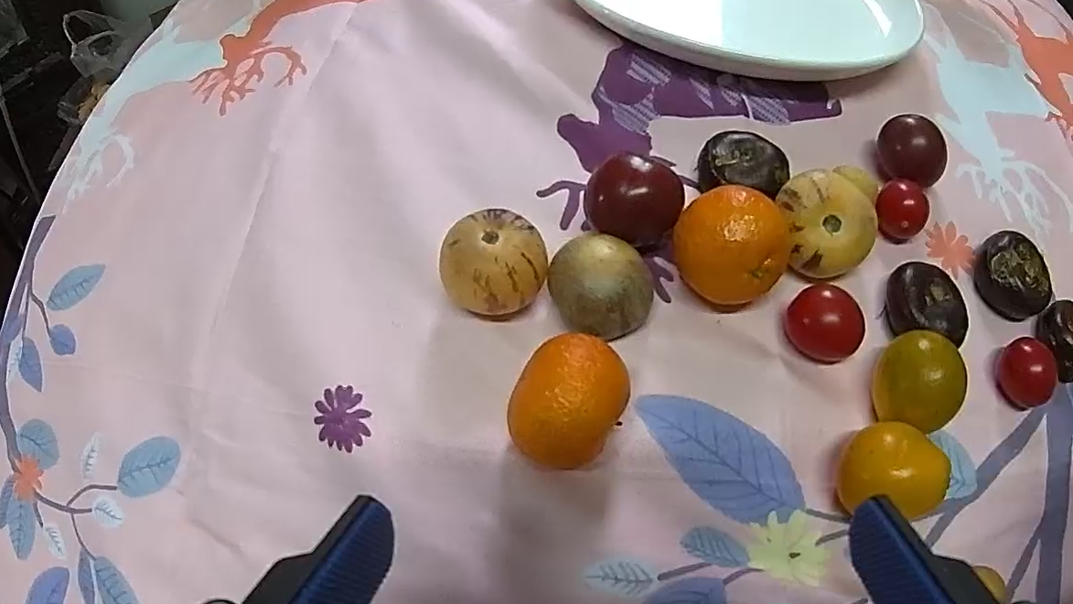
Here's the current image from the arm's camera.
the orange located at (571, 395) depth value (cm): 17
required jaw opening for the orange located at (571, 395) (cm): 3
